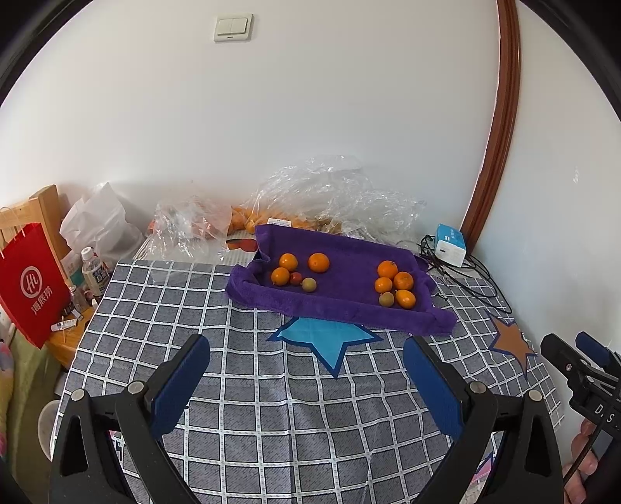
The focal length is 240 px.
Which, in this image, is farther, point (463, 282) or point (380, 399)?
point (463, 282)

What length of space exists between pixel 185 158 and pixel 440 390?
2.189 feet

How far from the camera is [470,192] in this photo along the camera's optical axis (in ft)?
2.08

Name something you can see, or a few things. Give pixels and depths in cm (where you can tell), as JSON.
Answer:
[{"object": "greenish-brown fruit", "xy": [309, 285], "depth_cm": 40.8}, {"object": "white-blue box", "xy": [449, 244], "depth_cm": 55.7}, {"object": "red paper bag", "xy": [30, 287]}, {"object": "purple towel tray", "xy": [337, 306], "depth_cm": 36.3}]

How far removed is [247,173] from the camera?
56.4 centimetres

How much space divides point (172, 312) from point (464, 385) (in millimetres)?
384

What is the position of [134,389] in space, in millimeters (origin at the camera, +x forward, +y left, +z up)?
(60, 60, -42)

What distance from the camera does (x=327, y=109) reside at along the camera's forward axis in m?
0.49

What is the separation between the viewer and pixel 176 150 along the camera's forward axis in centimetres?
50.1

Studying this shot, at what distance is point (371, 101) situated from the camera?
1.560 feet

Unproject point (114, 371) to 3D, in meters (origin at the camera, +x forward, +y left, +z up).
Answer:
(0.223, 0.261, -0.139)

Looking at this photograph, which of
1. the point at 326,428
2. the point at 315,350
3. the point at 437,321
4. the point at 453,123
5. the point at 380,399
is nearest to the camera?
the point at 326,428

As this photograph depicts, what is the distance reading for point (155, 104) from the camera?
0.41 metres

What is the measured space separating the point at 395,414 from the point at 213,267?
386 millimetres

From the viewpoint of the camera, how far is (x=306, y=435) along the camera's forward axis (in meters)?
0.22

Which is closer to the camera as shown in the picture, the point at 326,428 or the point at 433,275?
the point at 326,428

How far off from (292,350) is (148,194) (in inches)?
23.39

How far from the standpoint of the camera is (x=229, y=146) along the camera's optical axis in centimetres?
51.9
